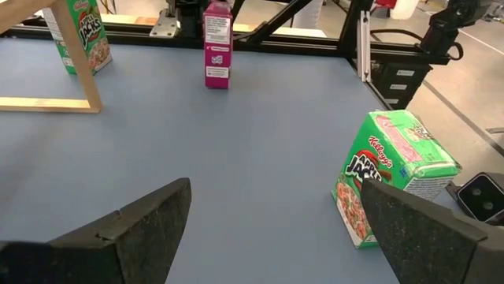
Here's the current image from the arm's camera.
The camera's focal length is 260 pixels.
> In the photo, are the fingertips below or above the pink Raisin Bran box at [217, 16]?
below
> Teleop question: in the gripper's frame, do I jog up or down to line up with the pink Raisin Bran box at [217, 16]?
up
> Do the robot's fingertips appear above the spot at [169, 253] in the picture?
yes
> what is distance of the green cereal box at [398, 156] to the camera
19.1 cm
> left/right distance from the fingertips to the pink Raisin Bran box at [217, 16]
6.4 cm left
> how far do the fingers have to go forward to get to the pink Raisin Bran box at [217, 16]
31.4 cm
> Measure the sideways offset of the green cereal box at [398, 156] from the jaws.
9.8 cm right
